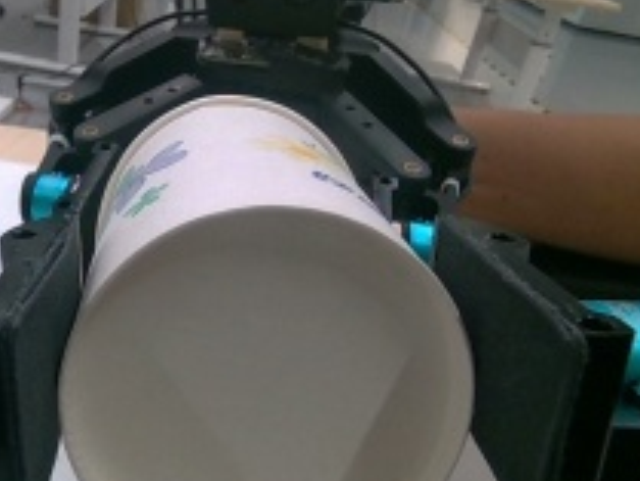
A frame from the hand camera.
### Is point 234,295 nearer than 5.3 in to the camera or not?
yes

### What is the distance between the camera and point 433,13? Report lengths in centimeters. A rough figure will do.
around 397 cm

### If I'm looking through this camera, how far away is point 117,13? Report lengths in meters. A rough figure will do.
around 3.10 m

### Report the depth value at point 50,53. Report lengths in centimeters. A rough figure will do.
around 268 cm

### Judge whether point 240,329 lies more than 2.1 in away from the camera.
yes

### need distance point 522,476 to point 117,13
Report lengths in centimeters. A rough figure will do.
around 336 cm

